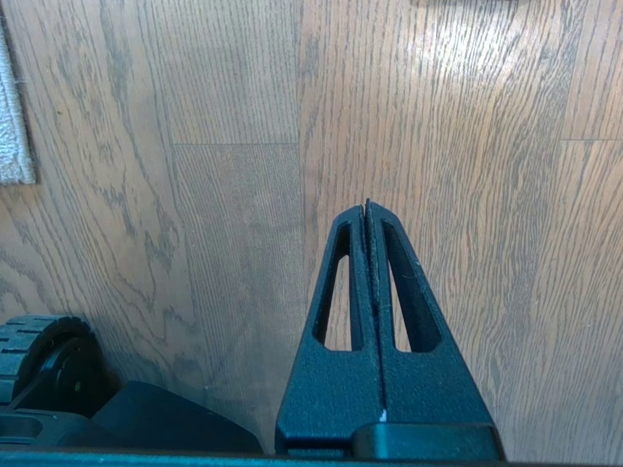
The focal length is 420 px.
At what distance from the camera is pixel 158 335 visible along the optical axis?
0.501m

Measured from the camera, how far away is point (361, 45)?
0.370 meters

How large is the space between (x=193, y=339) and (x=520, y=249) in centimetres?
38.3

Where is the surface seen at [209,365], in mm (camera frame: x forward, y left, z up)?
(511, 124, -161)

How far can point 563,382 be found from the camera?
49.0cm

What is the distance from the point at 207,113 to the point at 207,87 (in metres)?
0.024

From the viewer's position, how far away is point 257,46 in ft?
1.239

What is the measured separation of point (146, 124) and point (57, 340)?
0.799ft

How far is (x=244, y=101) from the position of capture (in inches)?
15.58

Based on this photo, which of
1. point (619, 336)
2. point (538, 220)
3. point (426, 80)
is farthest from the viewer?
point (619, 336)

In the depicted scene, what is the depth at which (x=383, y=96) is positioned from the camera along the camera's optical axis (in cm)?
38.4

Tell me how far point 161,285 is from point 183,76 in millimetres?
226

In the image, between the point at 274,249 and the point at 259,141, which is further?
the point at 274,249

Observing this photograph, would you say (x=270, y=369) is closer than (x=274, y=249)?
No

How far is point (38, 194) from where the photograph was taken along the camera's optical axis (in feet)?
1.471

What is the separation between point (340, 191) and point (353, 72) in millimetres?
113

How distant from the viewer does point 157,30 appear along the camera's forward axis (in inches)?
14.96

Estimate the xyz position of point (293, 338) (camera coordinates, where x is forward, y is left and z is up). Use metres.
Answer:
(0.488, 0.022, -0.122)

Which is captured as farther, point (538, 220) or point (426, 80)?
point (538, 220)

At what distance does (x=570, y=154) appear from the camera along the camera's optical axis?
0.393m

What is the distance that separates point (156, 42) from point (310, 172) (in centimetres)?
18.3

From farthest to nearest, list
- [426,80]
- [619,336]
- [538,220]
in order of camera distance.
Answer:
[619,336]
[538,220]
[426,80]

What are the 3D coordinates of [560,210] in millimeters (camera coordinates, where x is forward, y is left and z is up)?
(413, -255, 24)
